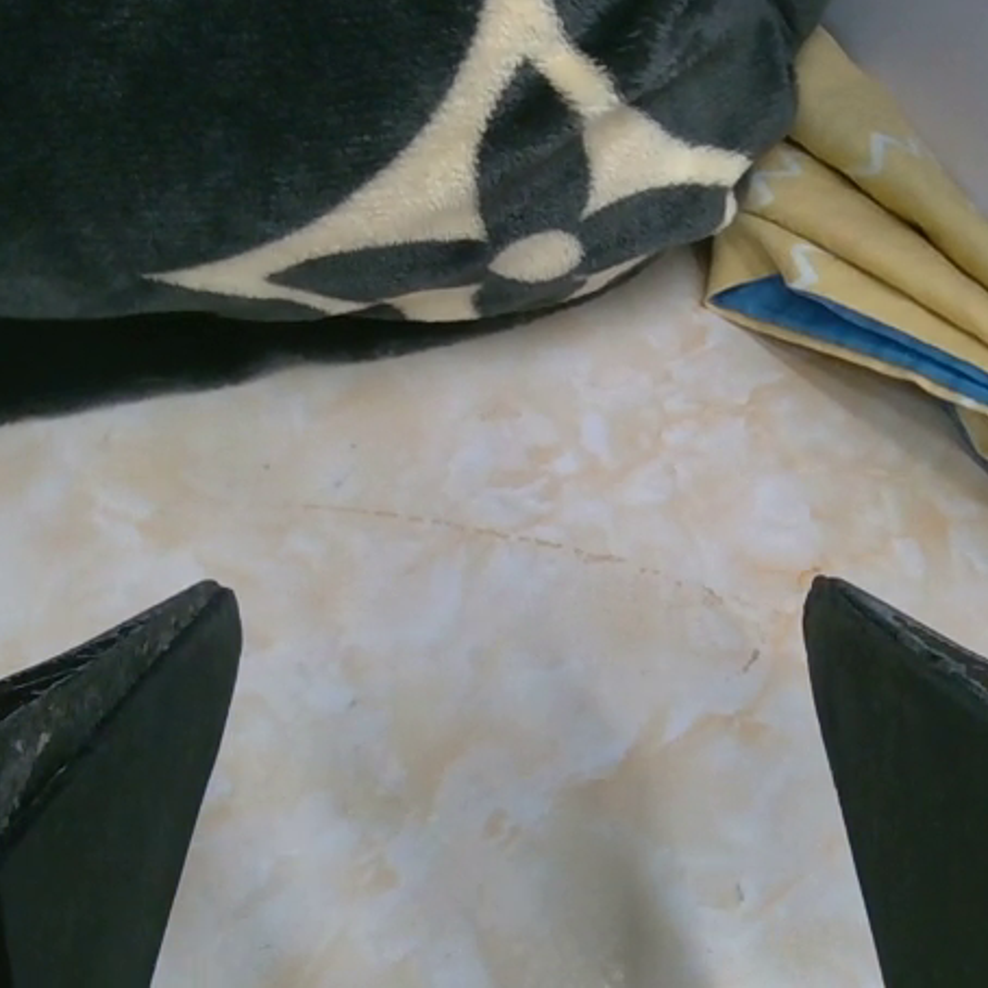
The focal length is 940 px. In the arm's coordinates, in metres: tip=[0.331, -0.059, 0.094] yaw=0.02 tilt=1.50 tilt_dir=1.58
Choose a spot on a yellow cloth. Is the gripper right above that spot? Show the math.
Yellow cloth: pixel (865, 270)
Going straight down, the gripper lands at: (516, 773)
Error right in the image: about 0.099 m
Error up in the image: about 0.134 m
Image right, in the arm's axes = (cos(yaw), sin(yaw)) = (cos(0.02), sin(0.02)) = (1.000, 0.020)
Image up, in the arm's axes = (-sin(yaw), cos(yaw)) = (-0.020, 1.000)
Move = error right * image right + error up * image up = 0.099 * (1.000, 0.020) + 0.134 * (-0.020, 1.000) = (0.096, 0.136) m
Goal = tip + move = (0.331, -0.059) + (0.096, 0.136) = (0.427, 0.077) m
Length of the move = sqrt(0.096^2 + 0.136^2) = 0.166 m
Lined up (within 0.02 m)? 0.166 >= 0.02, so no
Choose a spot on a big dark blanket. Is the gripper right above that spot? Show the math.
Big dark blanket: pixel (44, 177)
Going straight down, the gripper lands at: (516, 773)
Error right in the image: about -0.101 m
Error up in the image: about 0.094 m
Image right, in the arm's axes = (cos(yaw), sin(yaw)) = (cos(0.02), sin(0.02)) = (1.000, 0.020)
Image up, in the arm's axes = (-sin(yaw), cos(yaw)) = (-0.020, 1.000)
Move = error right * image right + error up * image up = -0.101 * (1.000, 0.020) + 0.094 * (-0.020, 1.000) = (-0.103, 0.092) m
Goal = tip + move = (0.331, -0.059) + (-0.103, 0.092) = (0.228, 0.033) m
Length of the move = sqrt((-0.103)^2 + 0.092^2) = 0.138 m
Lined up (within 0.02 m)? 0.138 >= 0.02, so no
